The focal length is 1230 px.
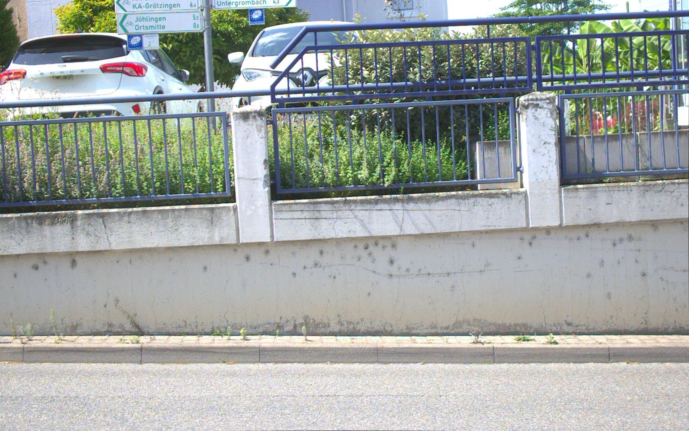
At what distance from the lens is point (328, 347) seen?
10.6m

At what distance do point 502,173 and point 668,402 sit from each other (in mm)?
2984

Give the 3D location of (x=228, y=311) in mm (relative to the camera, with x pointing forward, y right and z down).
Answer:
(10916, -1015, 881)

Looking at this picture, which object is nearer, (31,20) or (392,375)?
(392,375)

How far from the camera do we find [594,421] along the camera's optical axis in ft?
26.7

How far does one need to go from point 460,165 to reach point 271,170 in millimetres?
1757

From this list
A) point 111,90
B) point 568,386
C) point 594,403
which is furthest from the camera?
point 111,90

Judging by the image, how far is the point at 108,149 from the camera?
460 inches

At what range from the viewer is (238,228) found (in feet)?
35.3

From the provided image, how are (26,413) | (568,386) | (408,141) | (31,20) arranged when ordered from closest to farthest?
(26,413) → (568,386) → (408,141) → (31,20)

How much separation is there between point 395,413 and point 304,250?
9.36ft

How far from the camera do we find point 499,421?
812 centimetres

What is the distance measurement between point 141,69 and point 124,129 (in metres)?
1.47

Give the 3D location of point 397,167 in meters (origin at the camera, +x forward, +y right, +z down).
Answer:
(10.96, 0.49, -0.38)

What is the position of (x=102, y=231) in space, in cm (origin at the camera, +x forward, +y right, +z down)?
(1073, -209, 18)

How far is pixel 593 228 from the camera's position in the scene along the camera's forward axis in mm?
10837

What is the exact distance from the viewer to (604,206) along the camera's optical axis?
35.6ft

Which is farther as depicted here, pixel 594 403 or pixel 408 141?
pixel 408 141

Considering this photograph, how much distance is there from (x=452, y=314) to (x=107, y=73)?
4.87m

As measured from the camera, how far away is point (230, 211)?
1073 cm

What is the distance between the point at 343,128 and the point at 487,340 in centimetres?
229

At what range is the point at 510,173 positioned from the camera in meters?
11.1

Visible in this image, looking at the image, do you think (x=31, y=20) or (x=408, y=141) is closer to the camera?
(x=408, y=141)
